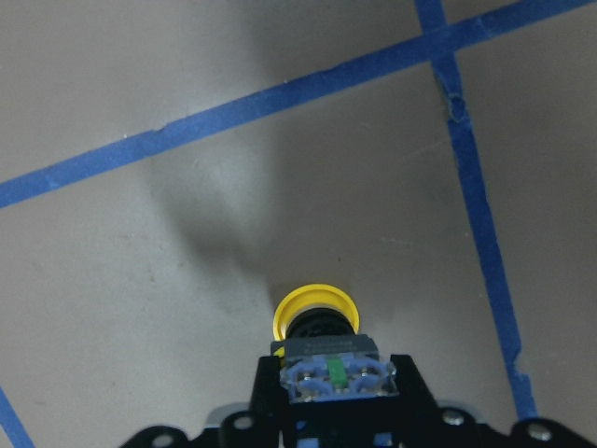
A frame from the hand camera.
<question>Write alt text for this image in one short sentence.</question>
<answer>A black gripper over a round yellow-rimmed object on a grey surface marked with blue tape.</answer>
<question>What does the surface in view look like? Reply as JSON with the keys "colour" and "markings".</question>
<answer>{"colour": "grey", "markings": "strips of blue tape"}</answer>
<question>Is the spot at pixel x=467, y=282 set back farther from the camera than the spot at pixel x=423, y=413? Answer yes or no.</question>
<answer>Yes</answer>
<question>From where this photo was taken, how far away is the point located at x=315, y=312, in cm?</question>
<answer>I'd estimate 18.5 cm.</answer>
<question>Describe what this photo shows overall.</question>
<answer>The photo looks down on a plain grey surface marked with crossing strips of blue tape. Near the bottom, a black gripper with metal screws and translucent bluish parts is over a round object with a yellow rim and a dark middle. A soft shadow falls across the surface behind it.</answer>
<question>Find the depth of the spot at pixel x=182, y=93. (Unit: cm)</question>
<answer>17.6 cm, roughly.</answer>
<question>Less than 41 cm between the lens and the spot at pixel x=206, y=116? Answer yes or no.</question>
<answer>Yes</answer>
